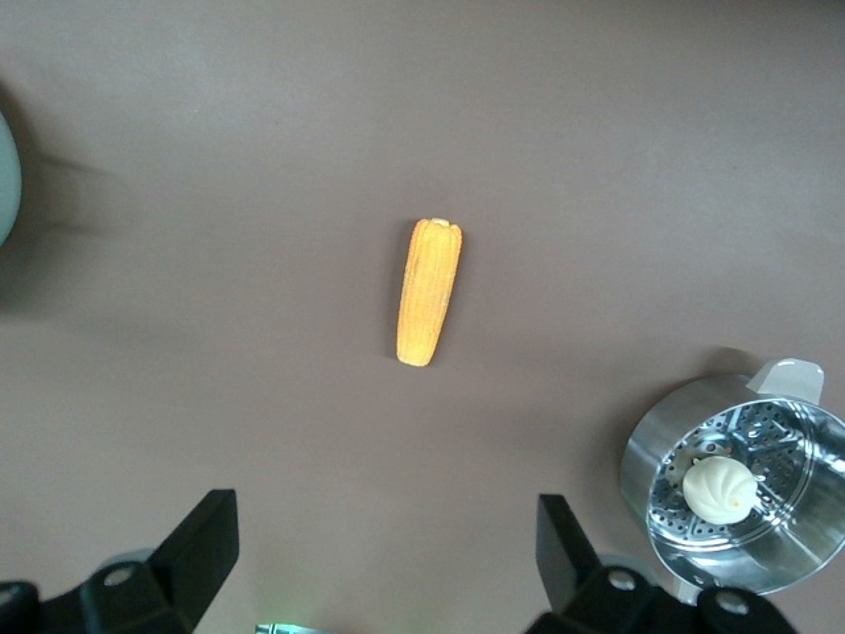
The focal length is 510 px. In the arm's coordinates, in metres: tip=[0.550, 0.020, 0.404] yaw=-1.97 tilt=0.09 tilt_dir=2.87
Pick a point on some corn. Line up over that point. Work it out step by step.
Corn: pixel (436, 241)
Spot straight below the gripper: (407, 302)
Offset right in the picture ≈ 0.030 m
Offset up in the picture ≈ 0.063 m
Picture right, in the arm's axes = (cos(yaw), sin(yaw)) = (cos(-1.97), sin(-1.97)) = (-0.389, -0.921)
Picture up, in the arm's axes = (-sin(yaw), cos(yaw)) = (0.921, -0.389)
Move = offset right * picture right + offset up * picture up = 0.030 * (-0.389, -0.921) + 0.063 * (0.921, -0.389) = (0.046, -0.052) m
Target = tip + move = (0.550, 0.020) + (0.046, -0.052) = (0.596, -0.032) m
Distance to move = sqrt(0.046^2 + (-0.052)^2) = 0.069 m
Already lined up (within 0.02 m)? 0.069 >= 0.02, so no
